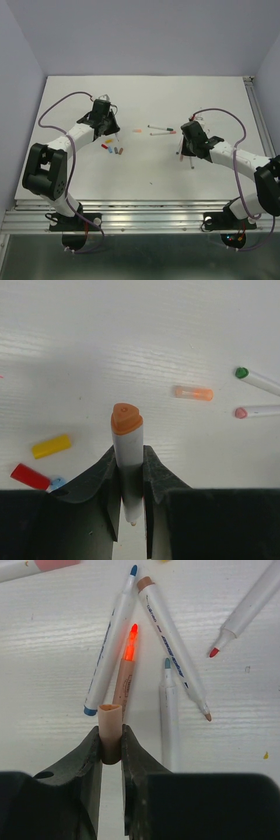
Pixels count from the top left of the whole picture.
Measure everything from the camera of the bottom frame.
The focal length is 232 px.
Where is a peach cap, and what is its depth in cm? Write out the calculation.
Location: (110, 714)
Edges: (110, 704), (110, 764)
Span in pixels = 764 - 704 = 60 px
Real span ≈ 3.3 cm
Distance = focal length * real span / span in pixels = 232 * 3.3 / 60 = 12.8 cm
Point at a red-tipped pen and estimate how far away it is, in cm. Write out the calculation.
Location: (250, 606)
Edges: (243, 597), (259, 612)
Span in pixels = sqrt((259 - 243)^2 + (612 - 597)^2) = 22 px
Real span ≈ 1.4 cm
Distance = focal length * real span / span in pixels = 232 * 1.4 / 22 = 14.8 cm
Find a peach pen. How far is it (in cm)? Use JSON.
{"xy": [126, 673], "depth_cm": 17.0}
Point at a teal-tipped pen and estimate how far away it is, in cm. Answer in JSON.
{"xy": [169, 712], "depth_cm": 17.6}
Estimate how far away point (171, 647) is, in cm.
16.3
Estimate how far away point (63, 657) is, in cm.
18.1
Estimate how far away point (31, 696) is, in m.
0.193
